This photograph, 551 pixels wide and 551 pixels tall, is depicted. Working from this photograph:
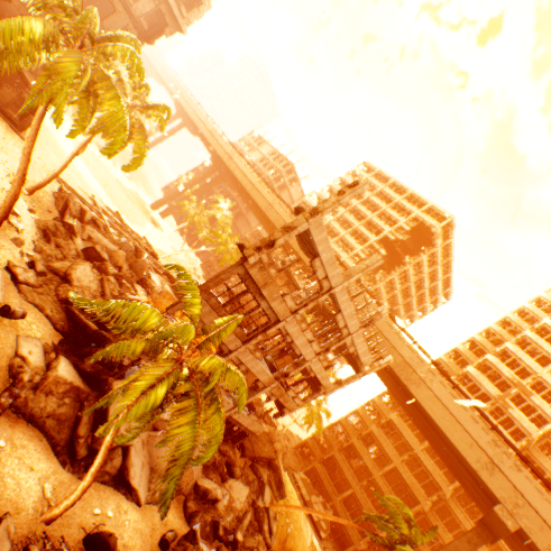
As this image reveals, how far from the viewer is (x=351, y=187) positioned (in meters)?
15.6

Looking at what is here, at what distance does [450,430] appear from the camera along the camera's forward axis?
29.9 m

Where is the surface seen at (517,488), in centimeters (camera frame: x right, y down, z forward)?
(1725, 1528, 2610)

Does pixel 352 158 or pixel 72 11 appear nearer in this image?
pixel 72 11

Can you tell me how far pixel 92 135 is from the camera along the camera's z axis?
2444 centimetres

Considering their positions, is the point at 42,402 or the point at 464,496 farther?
the point at 464,496

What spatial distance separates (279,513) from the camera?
94.8 ft

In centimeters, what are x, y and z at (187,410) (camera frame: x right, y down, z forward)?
(-241, 370, 961)

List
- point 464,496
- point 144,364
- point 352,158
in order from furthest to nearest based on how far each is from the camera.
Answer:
point 464,496, point 352,158, point 144,364

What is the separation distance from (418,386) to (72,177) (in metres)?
38.0

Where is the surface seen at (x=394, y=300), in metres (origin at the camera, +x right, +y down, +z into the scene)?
(23.64, 5.08, 73.10)

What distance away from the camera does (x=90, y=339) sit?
17960 millimetres

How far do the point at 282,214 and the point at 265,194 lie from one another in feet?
21.4

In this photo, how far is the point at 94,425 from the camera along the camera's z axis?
14.0 metres

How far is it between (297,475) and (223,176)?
191 ft

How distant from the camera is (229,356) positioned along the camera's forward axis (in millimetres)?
18681

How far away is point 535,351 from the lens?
49.6 meters

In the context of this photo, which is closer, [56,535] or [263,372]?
[56,535]

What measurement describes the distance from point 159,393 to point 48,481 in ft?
23.0

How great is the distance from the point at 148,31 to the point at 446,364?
5562 cm

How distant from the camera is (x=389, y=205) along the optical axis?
2678 inches

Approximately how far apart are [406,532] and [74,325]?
78.4ft

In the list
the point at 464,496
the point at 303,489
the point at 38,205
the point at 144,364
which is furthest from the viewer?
the point at 464,496
